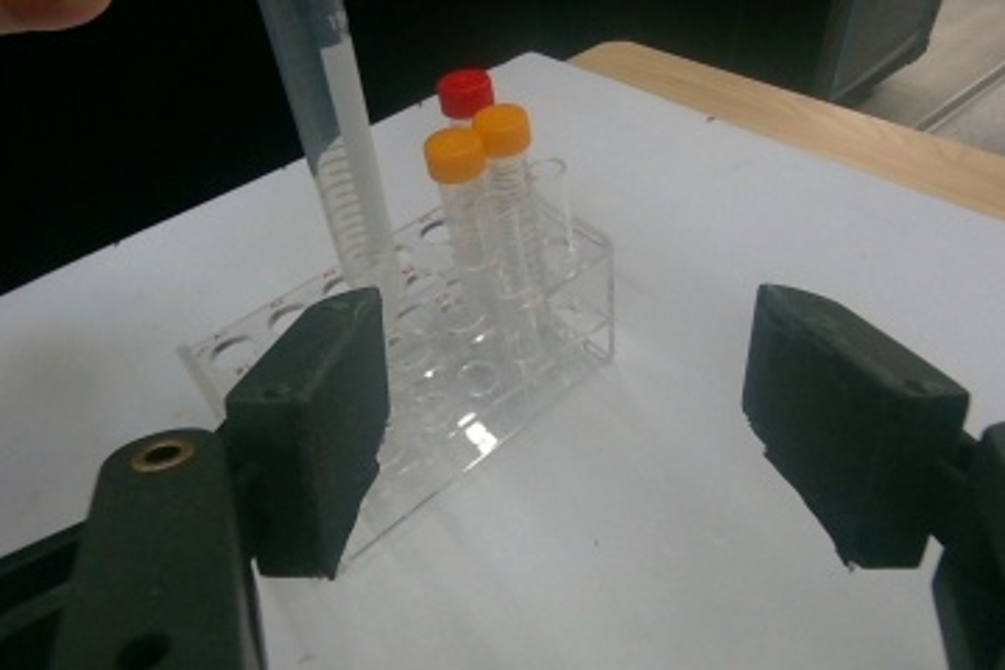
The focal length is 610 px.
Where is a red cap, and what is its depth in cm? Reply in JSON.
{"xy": [464, 87], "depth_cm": 22.6}
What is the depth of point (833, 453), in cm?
7.8
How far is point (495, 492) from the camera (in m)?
0.250
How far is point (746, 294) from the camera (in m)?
0.311
